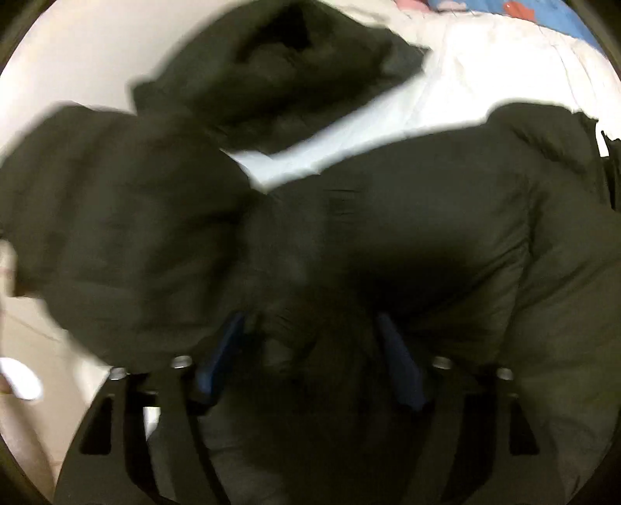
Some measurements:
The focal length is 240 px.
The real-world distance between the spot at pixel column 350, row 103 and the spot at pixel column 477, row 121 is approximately 150 mm.
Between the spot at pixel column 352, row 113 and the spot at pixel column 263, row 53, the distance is 157 mm.
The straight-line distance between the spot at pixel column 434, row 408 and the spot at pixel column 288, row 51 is 393 mm.
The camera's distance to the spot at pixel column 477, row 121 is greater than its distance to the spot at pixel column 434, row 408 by 114 mm.
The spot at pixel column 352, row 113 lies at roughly 253 mm from the camera.
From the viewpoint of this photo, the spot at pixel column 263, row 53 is 243 mm away.
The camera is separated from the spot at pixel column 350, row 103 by 244 mm.
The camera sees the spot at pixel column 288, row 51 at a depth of 249 mm.
